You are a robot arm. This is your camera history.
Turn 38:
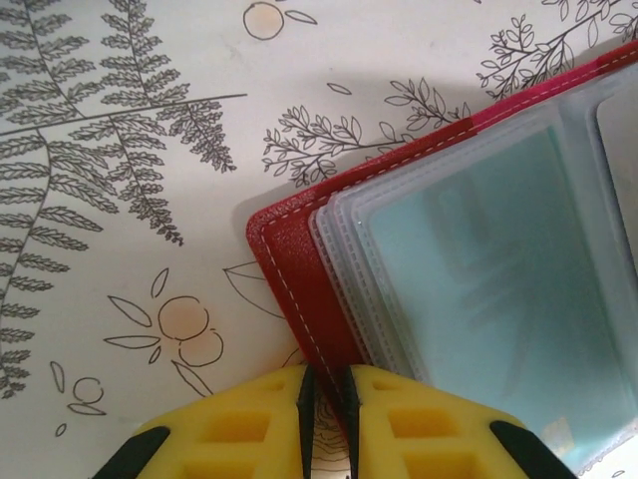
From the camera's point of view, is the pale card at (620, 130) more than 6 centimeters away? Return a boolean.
True
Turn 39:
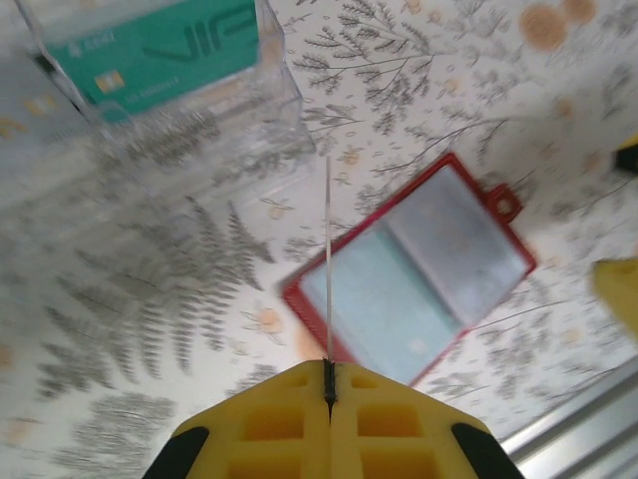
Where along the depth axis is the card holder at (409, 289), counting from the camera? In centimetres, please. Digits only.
25.3
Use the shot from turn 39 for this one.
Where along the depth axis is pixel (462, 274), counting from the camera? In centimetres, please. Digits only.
26.0
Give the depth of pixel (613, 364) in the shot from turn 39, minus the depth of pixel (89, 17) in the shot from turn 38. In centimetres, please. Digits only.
20.7
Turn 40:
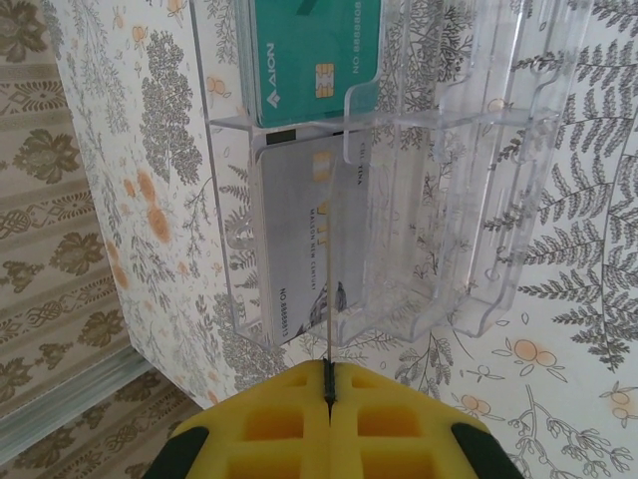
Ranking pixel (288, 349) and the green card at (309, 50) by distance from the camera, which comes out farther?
pixel (288, 349)
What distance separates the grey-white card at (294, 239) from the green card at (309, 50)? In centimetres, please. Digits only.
7.1
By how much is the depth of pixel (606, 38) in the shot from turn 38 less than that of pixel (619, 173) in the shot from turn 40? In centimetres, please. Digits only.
4.7
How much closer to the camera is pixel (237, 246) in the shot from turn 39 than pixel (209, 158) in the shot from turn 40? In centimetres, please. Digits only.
6.1
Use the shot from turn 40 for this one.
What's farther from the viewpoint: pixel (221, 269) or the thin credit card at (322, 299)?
pixel (221, 269)
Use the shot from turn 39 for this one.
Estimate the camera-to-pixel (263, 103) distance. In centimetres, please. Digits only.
26.1
